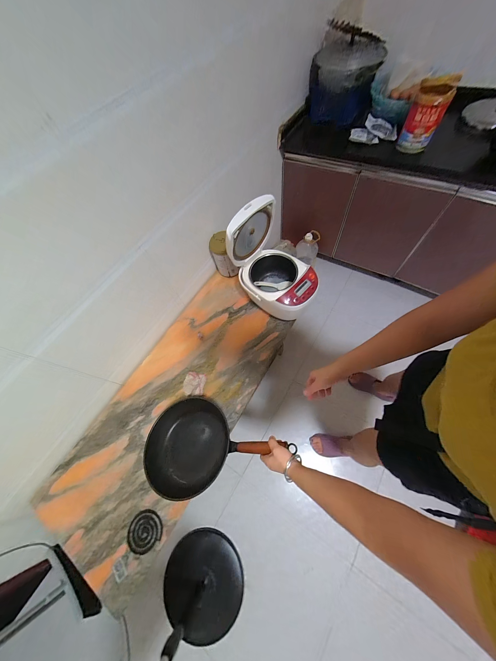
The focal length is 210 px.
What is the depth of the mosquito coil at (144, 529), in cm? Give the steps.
Edge pixels: (144, 509), (144, 554)
Actual size ≈ 14.7 cm
Size in the image = 554 - 509 = 45 px
Distance from the camera = focal length · actual size / size in the image = 210 · 14.7 / 45 = 68.6 cm
